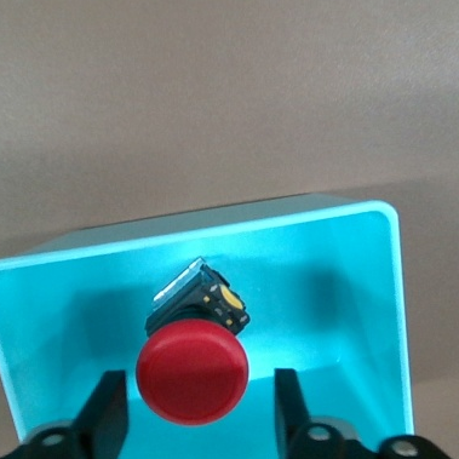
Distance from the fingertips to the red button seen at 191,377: 12mm.
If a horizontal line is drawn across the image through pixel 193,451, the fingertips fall above it.
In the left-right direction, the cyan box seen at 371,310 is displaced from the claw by 68mm to the right.
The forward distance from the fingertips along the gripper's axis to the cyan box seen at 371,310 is 29mm.
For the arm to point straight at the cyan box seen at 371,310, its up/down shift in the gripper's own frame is 22mm up.
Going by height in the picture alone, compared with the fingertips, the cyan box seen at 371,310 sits higher.
